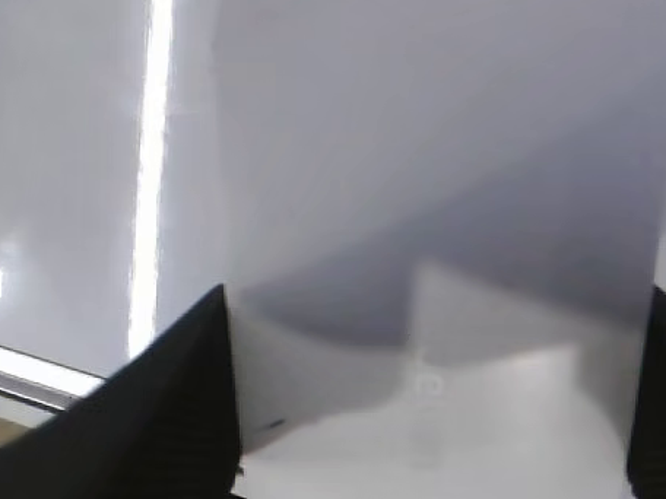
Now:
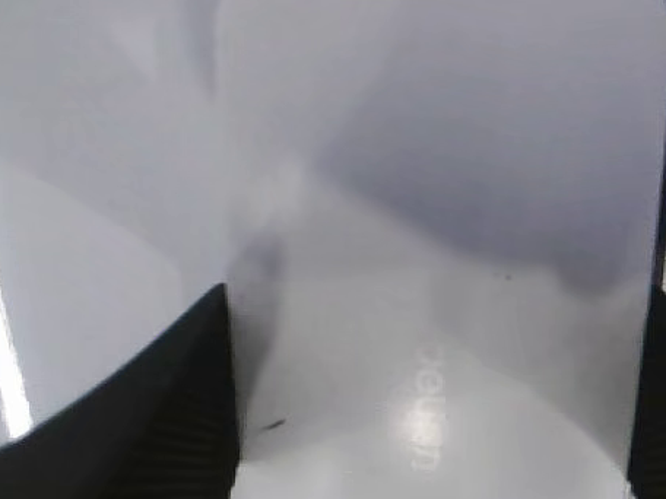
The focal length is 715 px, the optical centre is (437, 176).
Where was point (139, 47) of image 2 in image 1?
out of view
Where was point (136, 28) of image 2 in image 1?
out of view
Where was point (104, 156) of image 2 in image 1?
out of view
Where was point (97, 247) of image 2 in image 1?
out of view
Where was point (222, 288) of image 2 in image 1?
on the gripper
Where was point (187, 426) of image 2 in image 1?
on the gripper
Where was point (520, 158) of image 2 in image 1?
out of view
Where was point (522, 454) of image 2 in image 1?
out of view
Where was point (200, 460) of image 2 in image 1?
on the gripper
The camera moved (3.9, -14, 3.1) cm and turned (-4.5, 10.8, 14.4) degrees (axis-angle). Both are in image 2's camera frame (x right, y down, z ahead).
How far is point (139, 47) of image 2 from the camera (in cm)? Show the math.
In image 1: out of view, so can't triangulate
Depth by eye ≈ 12.7 cm
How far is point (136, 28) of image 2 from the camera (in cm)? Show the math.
In image 1: out of view, so can't triangulate
Depth by eye ≈ 12.6 cm
